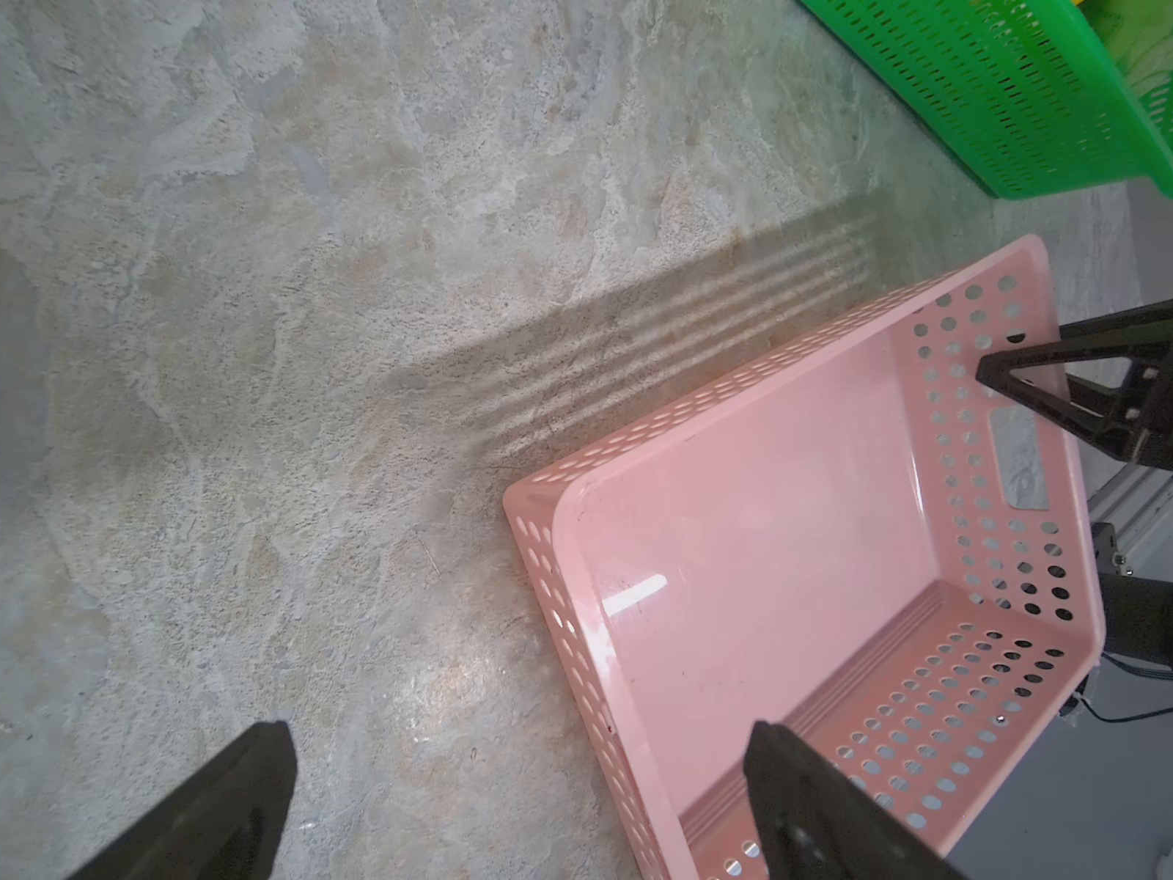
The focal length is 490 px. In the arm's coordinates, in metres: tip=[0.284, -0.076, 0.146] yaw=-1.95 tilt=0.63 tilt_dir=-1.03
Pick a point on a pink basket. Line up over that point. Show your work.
Pink basket: pixel (783, 557)
Spot straight below the gripper: (403, 585)
Offset right in the image ≈ 0.233 m
Offset up in the image ≈ -0.005 m, ignoring height (the point only appears above the landing spot because of the viewpoint)
Image right, in the arm's axes = (cos(yaw), sin(yaw)) = (cos(-1.95), sin(-1.95)) = (-0.370, -0.929)
Image up, in the arm's axes = (-sin(yaw), cos(yaw)) = (0.929, -0.370)
Move = offset right * image right + offset up * image up = 0.233 * (-0.370, -0.929) + (-0.005) * (0.929, -0.370) = (-0.091, -0.215) m
New position = tip + move = (0.284, -0.076) + (-0.091, -0.215) = (0.193, -0.291) m
Distance to move = sqrt((-0.091)^2 + (-0.215)^2) = 0.233 m
Already lined up (within 0.02 m)? 0.233 >= 0.02, so no
